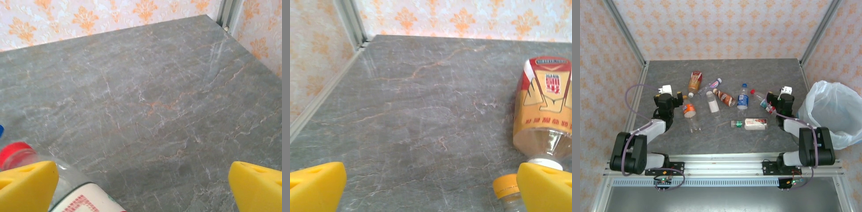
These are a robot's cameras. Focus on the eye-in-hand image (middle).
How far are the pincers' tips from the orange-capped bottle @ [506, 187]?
4.2in
